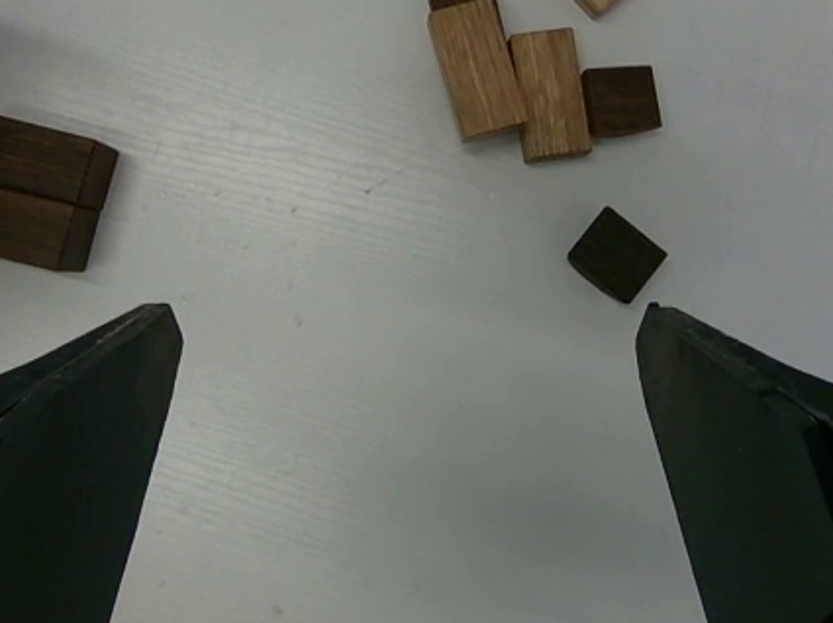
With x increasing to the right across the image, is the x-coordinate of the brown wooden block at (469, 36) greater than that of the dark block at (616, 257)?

No.

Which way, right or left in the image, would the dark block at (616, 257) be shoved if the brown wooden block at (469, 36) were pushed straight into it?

Right.

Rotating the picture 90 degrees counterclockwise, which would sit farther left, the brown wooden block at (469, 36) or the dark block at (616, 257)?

The brown wooden block.

